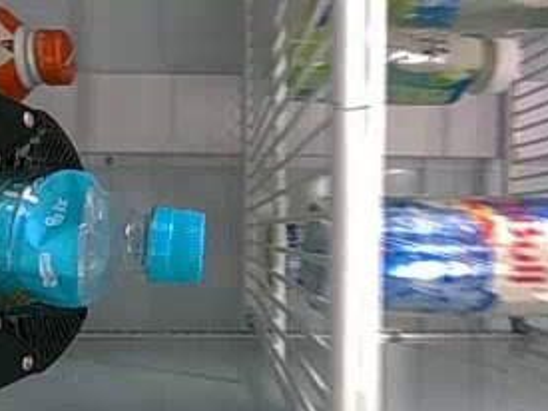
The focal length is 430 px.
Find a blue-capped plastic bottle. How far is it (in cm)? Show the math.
Pixel: (8, 240)
Endpoints: (31, 180), (31, 300)
Size in the image = 300 − 180 = 120 px
Real size ≈ 4.5 cm
Distance = focal length × real size ÷ size in the image = 430 × 4.5 ÷ 120 = 16.1 cm
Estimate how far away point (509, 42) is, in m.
0.310
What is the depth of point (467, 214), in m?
0.176
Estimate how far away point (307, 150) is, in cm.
46.4
